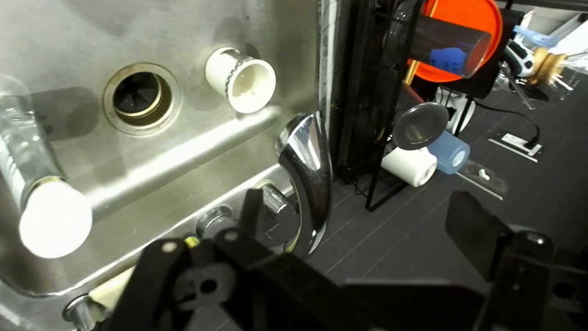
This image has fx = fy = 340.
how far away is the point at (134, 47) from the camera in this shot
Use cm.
44.2 cm
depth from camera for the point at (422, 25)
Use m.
0.471 m
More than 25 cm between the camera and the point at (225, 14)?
yes
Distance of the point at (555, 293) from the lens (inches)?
4.4 in
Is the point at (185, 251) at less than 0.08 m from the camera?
no
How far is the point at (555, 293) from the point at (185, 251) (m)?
0.121 m
